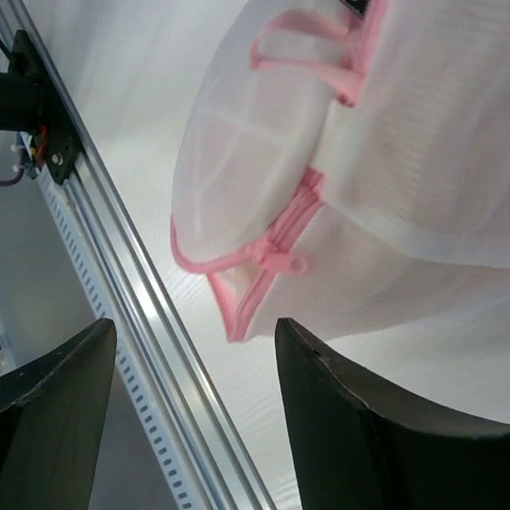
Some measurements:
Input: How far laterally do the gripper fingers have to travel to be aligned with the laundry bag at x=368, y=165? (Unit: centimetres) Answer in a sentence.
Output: Lining my fingers up with the laundry bag at x=368, y=165 takes a sideways move of 5.7 cm to the right.
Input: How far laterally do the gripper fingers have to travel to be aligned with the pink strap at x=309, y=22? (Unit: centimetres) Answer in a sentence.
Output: Lining my fingers up with the pink strap at x=309, y=22 takes a sideways move of 4.2 cm to the right.
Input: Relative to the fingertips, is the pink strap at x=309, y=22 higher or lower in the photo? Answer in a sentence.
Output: The pink strap at x=309, y=22 is higher in the photo.
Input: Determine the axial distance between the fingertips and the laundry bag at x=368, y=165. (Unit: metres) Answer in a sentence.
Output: Moving straight along its axis, the tool tip reaches the level of the laundry bag at x=368, y=165 after 0.036 m.
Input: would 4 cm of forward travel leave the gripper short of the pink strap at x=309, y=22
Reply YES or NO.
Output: YES.
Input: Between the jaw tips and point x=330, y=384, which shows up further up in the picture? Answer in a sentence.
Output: In the picture, the jaw tips appear further up.
